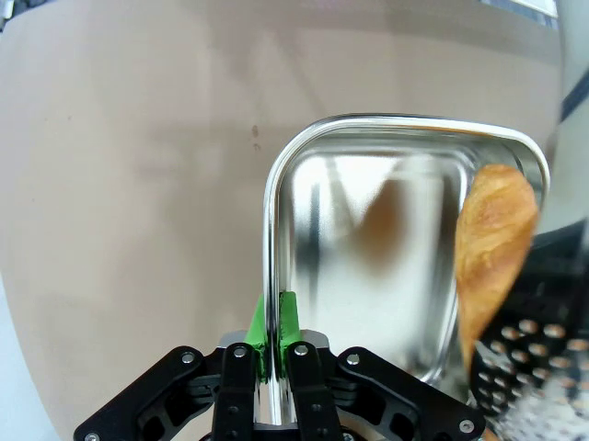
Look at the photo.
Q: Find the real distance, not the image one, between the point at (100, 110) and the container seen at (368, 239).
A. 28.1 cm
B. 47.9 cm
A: A
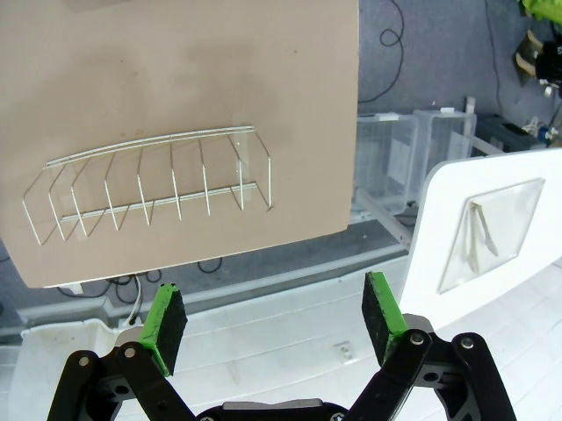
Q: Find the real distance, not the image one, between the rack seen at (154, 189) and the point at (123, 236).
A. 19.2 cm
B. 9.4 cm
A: B
